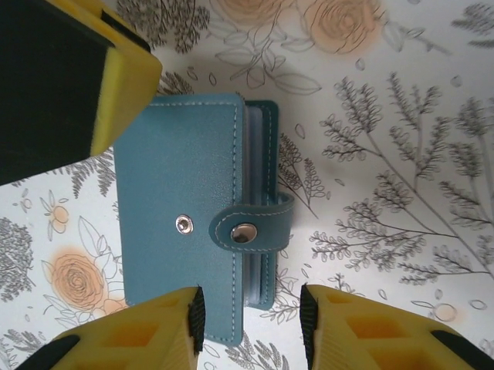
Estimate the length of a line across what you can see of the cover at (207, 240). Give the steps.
Real size ≈ 10.5 cm
Endpoints: (197, 95), (215, 342)
Apparent size = √((215 − 197)² + (342 − 95)²) = 248 px
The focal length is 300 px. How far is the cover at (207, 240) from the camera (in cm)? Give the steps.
Depth = focal length × real size ÷ apparent size = 300 × 10.5 ÷ 248 = 12.7 cm
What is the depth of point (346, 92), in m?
0.129
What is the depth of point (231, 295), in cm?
12.4
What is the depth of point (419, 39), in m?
0.119
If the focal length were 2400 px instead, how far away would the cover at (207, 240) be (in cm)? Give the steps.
Depth = focal length × real size ÷ apparent size = 2400 × 10.5 ÷ 248 = 101.6 cm
